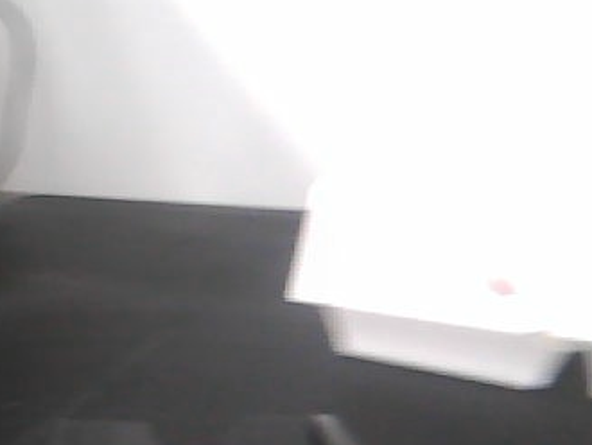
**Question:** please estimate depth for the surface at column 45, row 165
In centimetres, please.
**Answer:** 102.3

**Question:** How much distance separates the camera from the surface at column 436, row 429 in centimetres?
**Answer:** 51.5

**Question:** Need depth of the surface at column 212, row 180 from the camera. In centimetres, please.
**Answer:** 88.3

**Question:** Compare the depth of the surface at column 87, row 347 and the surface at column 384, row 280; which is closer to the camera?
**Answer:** surface at column 384, row 280

